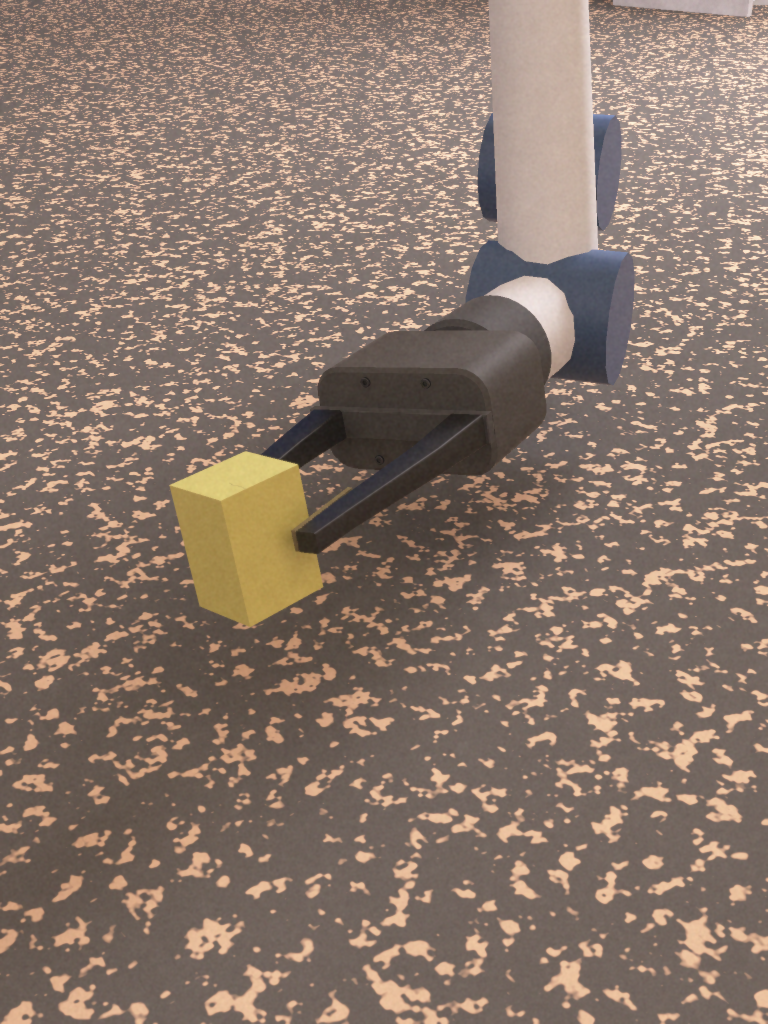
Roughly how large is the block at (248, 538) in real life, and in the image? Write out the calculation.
True size ~ 6.8 cm
Edge pixels: (229, 458), (268, 616)
Size in pixels = sqrt((268 - 229)**2 + (616 - 458)**2) = 163 px
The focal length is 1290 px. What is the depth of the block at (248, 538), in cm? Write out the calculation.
Depth = focal length * true size / size in pixels = 1290 * 6.8 / 163 = 53.8 cm
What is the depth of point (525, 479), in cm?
75.5
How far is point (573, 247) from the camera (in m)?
0.743
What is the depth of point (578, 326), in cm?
72.8
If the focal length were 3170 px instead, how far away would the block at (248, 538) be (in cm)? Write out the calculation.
Depth = focal length * true size / size in pixels = 3170 * 6.8 / 163 = 132.2 cm
